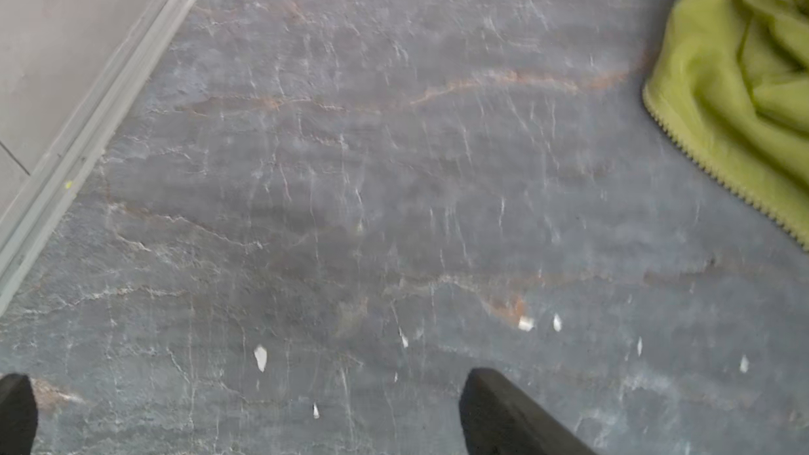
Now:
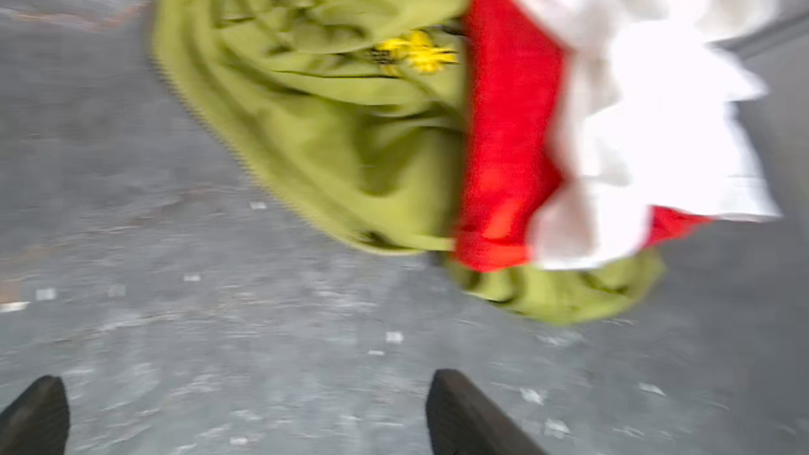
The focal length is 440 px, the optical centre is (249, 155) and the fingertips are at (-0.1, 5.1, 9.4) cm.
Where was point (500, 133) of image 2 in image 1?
out of view
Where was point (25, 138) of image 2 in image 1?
[520, 176]
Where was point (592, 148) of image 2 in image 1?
out of view
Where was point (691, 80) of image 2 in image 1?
out of view
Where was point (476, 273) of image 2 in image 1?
out of view
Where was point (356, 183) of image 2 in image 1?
out of view
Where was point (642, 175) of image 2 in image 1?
out of view
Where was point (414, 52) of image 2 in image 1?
out of view
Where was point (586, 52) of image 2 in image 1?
out of view
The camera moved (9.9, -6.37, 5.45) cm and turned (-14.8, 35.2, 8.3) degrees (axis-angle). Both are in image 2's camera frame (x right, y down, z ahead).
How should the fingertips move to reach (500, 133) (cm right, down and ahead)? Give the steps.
In image 1: out of view, so can't triangulate
Depth by eye ≈ 22.2 cm
Right of the camera = (x − centre x) × depth ÷ focal length = (500 − 249) × 22.2 ÷ 440 = 12.7 cm
Down from the camera = (y − centre y) × depth ÷ focal length = (133 − 155) × 22.2 ÷ 440 = -1.1 cm
Offset = (right, down, depth) − fingertips = (12.7, -1.1, 22.2) − (-0.1, 5.1, 9.4) = (12.8, -6.2, 12.8) cm
Would the fingertips close on that exact spot? no
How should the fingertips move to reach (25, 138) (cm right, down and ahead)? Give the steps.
In image 1: (520, 176)
Lens distortion: small
With the camera's turn undone = (520, 176) rotated by (14.8, -35.2, -8.3) degrees = (216, 47)
Parallax in x = 216 − 25 = 191 px
Pixels from centre = 216 − 249 = -33 px
Depth = (focal length × move right − pixels from centre × move ahead) ÷ parallax = (440 × 9.9 − (-33) × 5.45) ÷ 191 = (4356 − (-179.85)) ÷ 191 = 4535.85 ÷ 191 = 23.7 cm
Right of the camera = (x − centre x) × depth ÷ focal length = (25 − 249) × 23.7 ÷ 440 = -12.1 cm
Down from the camera = (y − centre y) × depth ÷ focal length = (138 − 155) × 23.7 ÷ 440 = -0.9 cm
Offset = (right, down, depth) − fingertips = (-12.1, -0.9, 23.7) − (-0.1, 5.1, 9.4) = (-12.0, -6.0, 14.3) cm
Would the fingertips close on that exact spot? no
